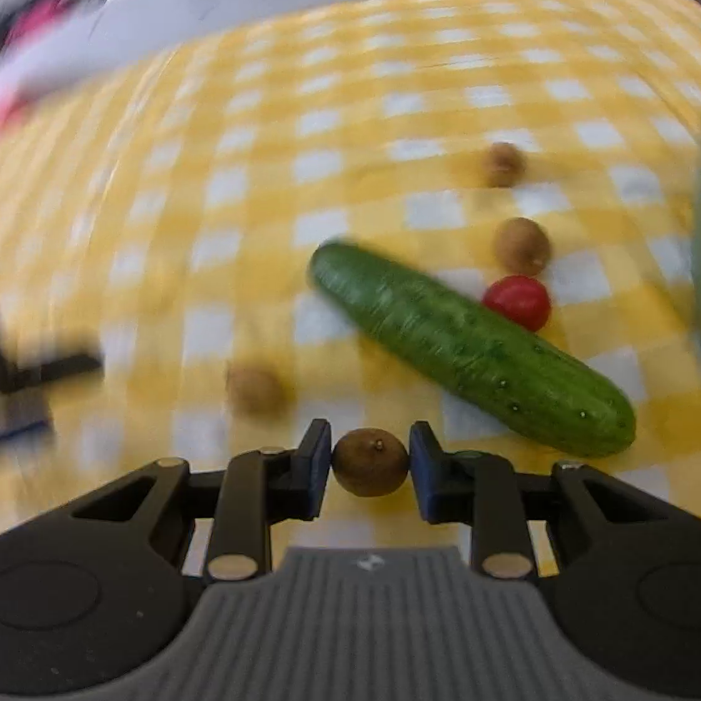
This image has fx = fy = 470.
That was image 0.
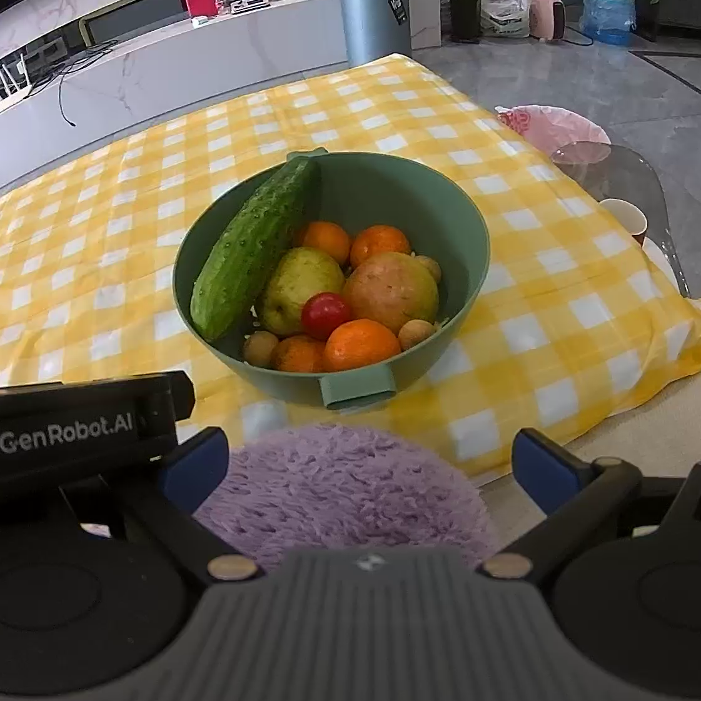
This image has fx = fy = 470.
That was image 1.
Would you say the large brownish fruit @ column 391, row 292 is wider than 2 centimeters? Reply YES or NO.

YES

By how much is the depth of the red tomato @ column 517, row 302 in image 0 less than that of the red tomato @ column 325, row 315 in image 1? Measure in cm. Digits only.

5.3

